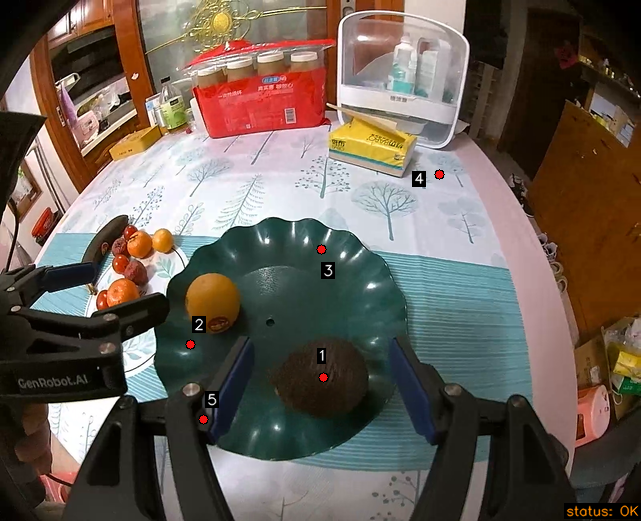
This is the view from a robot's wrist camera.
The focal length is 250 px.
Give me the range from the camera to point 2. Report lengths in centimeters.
The camera is 20.6 cm from point 2.
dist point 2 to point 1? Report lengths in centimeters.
roughly 14.0 cm
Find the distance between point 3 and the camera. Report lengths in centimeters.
26.1 cm, roughly.
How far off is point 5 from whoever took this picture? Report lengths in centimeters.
Roughly 6.2 cm.
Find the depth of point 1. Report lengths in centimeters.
14.7 cm or so.
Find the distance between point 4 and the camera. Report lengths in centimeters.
37.7 cm, roughly.
